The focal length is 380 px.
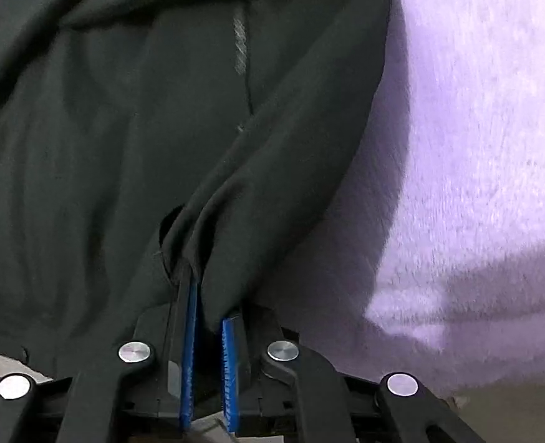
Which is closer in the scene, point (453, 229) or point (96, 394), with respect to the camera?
point (96, 394)

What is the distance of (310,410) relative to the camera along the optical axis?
2.77 inches

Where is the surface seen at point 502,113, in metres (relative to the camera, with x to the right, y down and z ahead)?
(0.108, -0.045, 0.148)

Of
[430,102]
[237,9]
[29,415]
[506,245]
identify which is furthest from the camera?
[237,9]

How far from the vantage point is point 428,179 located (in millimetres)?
157

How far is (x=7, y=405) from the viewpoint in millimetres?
56

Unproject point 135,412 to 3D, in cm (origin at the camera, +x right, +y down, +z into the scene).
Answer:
(-2.6, 3.9, 6.7)

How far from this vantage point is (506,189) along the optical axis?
14.2 centimetres

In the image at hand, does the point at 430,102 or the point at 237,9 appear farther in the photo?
the point at 237,9

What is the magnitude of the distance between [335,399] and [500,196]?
4.63 inches

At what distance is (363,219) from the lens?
165 millimetres

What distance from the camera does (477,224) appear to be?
0.145 metres

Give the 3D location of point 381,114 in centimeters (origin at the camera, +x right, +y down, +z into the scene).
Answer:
(5.2, -4.8, 17.0)

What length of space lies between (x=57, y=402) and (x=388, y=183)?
147mm

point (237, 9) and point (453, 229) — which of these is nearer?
point (453, 229)

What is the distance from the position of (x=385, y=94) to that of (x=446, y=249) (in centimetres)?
7.7

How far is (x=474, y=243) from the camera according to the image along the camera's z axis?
14.4 centimetres

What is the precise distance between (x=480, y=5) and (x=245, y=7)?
0.136 m

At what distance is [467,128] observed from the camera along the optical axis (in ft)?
0.505

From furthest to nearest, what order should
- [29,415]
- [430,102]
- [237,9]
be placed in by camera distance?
[237,9], [430,102], [29,415]

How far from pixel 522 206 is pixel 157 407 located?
15.1 cm

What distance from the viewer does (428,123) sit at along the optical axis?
0.161 meters

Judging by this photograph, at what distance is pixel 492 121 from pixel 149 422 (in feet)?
0.561
